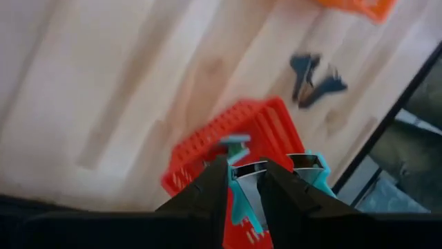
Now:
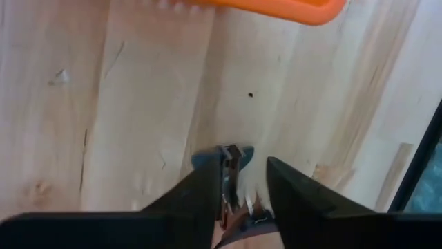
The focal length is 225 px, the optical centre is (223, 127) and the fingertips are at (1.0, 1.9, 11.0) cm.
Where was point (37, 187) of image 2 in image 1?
[218, 60]
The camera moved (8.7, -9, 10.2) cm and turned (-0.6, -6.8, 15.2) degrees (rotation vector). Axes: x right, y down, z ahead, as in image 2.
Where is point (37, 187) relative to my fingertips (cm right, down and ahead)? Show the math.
In image 1: (218, 60)
Lens distortion: small
Corrected for the turn = (218, 60) rotated by (0.6, 6.8, -15.2) degrees = (227, 58)
Disparity in x = 227 − 37 = 190 px
Pixels from centre = 227 − 223 = 4 px
Depth = (focal length × move right − pixels from centre × move ahead) / disparity = (225 × 8.7 − 4 × 10.2) / 190 = (1957.5 − 40.8) / 190 = 1916.7 / 190 = 10.1 cm
Right of the camera ≈ -8.5 cm
Down from the camera ≈ 2.7 cm
Offset = (right, down, depth) − fingertips = (-8.5, 2.7, 10.1) − (1.0, 1.9, 11.0) = (-9.5, 0.8, -0.9) cm
Would closing now pinch that exact spot? no
